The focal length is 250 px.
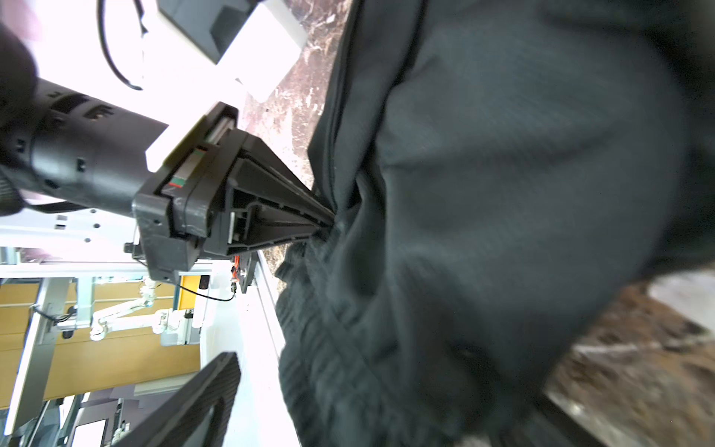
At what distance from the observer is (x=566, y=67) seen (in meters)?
0.07

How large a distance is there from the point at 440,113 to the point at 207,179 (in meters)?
0.11

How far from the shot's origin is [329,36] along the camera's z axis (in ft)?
0.71

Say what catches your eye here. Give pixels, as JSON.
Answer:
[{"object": "gathered waistband", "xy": [328, 348]}]

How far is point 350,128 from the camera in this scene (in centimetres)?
14.2

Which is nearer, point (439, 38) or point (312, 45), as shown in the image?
point (439, 38)

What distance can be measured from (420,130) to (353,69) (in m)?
0.06

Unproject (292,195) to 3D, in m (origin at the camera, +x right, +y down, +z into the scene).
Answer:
(-0.039, -0.016, 0.157)

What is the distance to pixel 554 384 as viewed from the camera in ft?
0.25

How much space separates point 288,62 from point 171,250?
100mm

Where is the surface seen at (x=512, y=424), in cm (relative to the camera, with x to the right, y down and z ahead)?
(4.6, 5.5, 7.4)

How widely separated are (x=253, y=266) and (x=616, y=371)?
0.35 meters

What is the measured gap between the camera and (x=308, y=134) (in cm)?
23.9

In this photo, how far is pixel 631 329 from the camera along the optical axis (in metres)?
0.07

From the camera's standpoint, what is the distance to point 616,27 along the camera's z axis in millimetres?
65

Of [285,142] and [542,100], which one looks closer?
[542,100]

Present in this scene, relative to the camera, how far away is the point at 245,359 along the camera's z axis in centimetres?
36.1

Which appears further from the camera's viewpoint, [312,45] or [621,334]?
[312,45]
